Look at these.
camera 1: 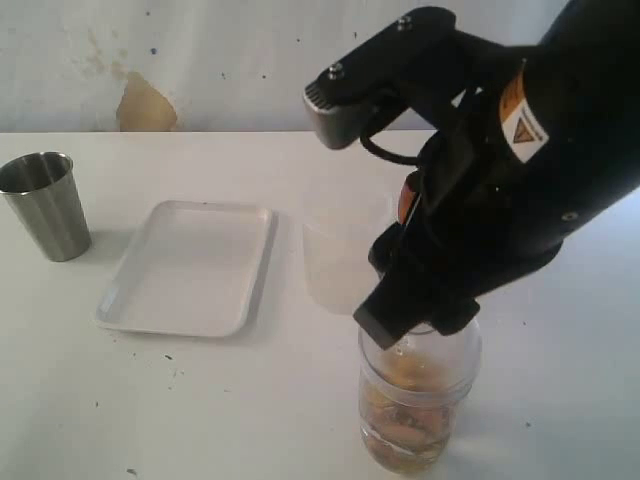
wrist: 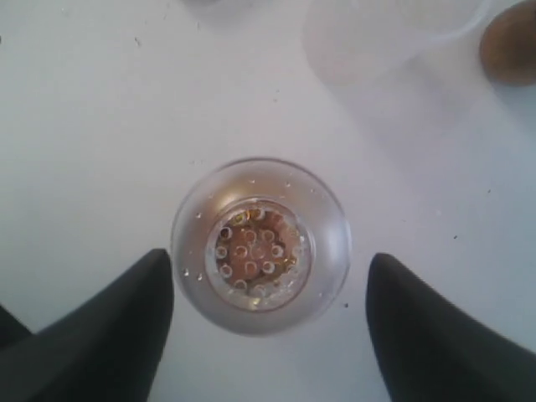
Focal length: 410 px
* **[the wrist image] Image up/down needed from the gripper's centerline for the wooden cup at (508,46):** Up
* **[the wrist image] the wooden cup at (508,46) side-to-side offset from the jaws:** 0.209 metres right
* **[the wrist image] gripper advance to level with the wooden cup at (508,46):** 0.273 metres
